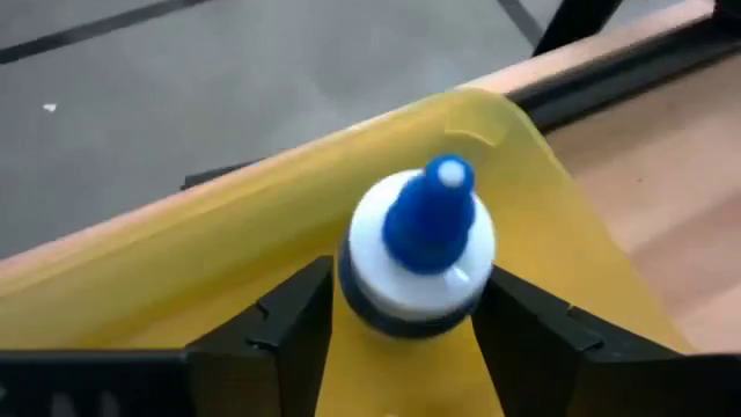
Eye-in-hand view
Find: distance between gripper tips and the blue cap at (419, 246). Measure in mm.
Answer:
around 43 millimetres
